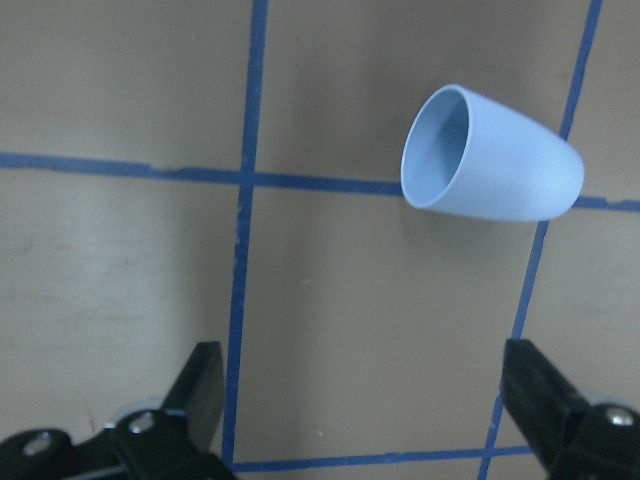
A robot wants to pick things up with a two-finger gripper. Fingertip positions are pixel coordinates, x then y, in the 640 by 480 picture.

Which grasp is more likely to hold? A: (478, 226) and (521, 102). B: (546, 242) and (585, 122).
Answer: A

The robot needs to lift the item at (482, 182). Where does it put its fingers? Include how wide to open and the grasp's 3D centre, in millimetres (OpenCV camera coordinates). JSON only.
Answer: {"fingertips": [[473, 230], [528, 101]], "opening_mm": 90, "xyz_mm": [114, -47, 310]}

